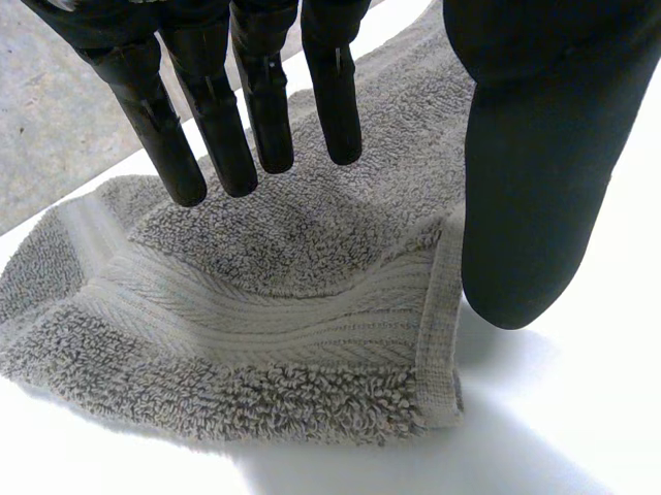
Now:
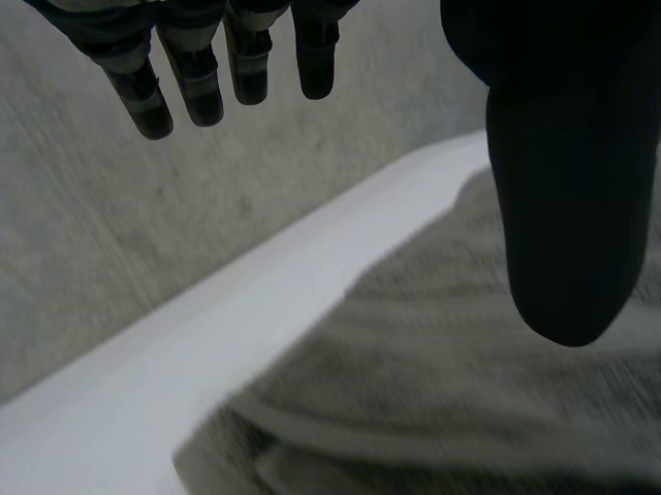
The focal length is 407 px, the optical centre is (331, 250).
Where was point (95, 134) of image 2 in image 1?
out of view
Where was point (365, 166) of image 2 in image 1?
out of view
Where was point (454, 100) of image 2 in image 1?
out of view
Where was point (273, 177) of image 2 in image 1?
out of view
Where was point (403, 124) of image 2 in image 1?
out of view
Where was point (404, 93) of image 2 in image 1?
out of view
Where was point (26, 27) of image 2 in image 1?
out of view
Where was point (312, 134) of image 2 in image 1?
out of view
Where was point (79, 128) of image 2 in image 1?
out of view
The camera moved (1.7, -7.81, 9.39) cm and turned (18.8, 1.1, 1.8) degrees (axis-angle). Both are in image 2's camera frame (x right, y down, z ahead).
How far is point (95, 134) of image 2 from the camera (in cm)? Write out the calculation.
Same point in image 1: out of view, so can't triangulate
Depth by eye ~ 55.9 cm
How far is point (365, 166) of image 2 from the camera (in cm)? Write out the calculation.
Same point in image 1: out of view, so can't triangulate
Depth by eye ~ 85.6 cm
